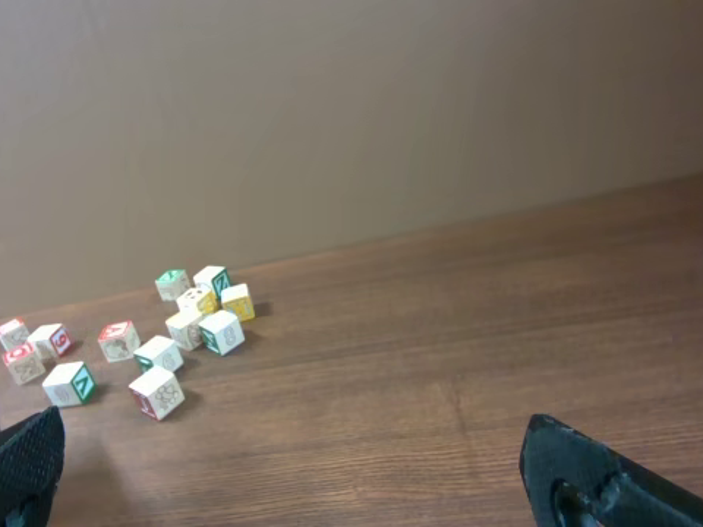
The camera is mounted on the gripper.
(1) To protect a centred gripper from the pale wooden figure-eight cube at [155, 387], on which side should a bumper pad go, right or left?
[A] right
[B] left
Solution: B
(2) If the robot grabbed at the view's centre and missed the pale wooden figure-eight cube at [155, 387], on which side of the pale wooden figure-eight cube at [155, 387] did that attempt land, left or right?
[A] left
[B] right
Solution: B
